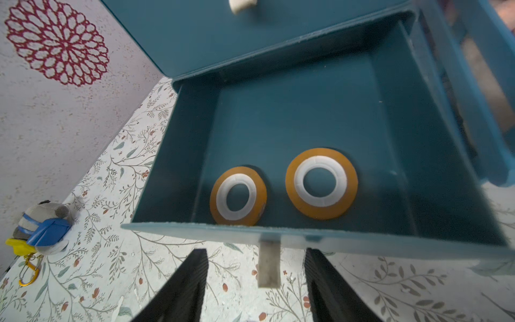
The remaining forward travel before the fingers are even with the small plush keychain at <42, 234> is 6 in.
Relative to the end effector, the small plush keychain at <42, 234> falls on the left.
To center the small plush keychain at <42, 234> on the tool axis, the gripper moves 15 in left and 7 in down.
